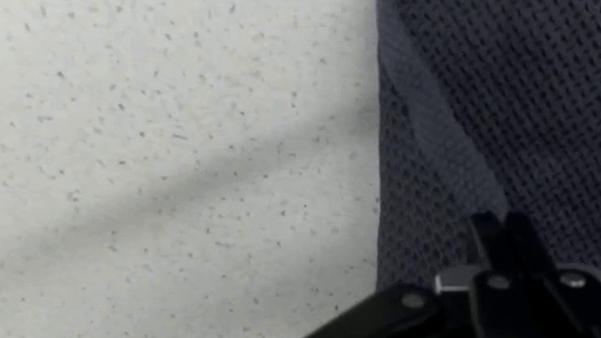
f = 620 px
How far is the surface at (331, 120) from the surface at (537, 29)? Use a full sentence.

The direct distance between the surface at (331, 120) and the surface at (537, 29) works out to 8.7 centimetres.

In this image, which is closer: the surface at (244, 6) or the surface at (537, 29)? Use a full sentence.

Of the two, the surface at (244, 6) and the surface at (537, 29), the one nearest the camera is the surface at (537, 29).

So how far away from us is the surface at (331, 120) in this picture? Use a full sentence.

The camera is separated from the surface at (331, 120) by 24.6 centimetres.

